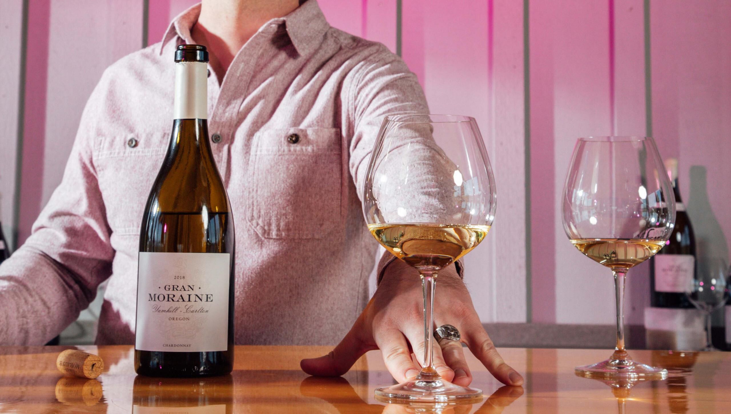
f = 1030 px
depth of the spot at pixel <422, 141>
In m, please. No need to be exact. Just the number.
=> 0.83
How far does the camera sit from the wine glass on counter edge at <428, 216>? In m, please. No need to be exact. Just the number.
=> 0.83
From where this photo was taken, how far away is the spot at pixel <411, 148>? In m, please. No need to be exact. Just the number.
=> 0.83
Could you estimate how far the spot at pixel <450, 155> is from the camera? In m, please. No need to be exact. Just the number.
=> 0.84
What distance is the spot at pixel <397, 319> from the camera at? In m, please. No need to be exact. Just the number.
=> 0.95
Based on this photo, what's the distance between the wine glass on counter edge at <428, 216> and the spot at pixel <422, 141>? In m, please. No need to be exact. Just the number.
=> 0.06
